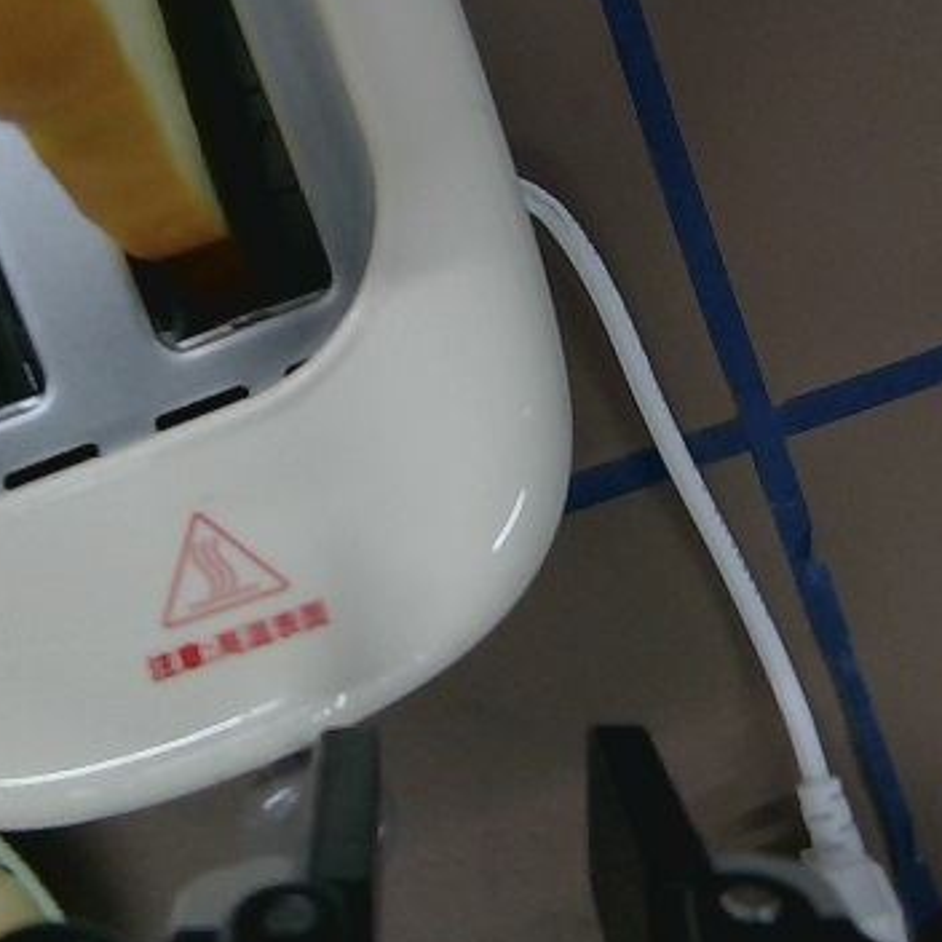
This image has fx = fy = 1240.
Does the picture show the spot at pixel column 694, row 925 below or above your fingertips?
below

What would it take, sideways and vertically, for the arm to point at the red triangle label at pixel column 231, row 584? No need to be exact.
4 centimeters left; 2 centimeters up

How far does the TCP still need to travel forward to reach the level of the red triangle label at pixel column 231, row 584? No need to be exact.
3 centimeters

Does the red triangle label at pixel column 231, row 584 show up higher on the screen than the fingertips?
yes

